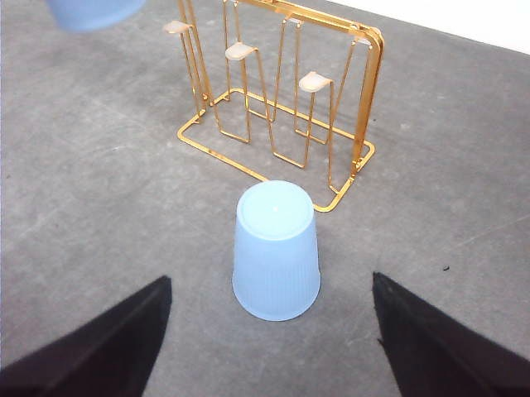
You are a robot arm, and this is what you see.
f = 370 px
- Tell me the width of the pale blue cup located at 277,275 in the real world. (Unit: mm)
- 64 mm wide.
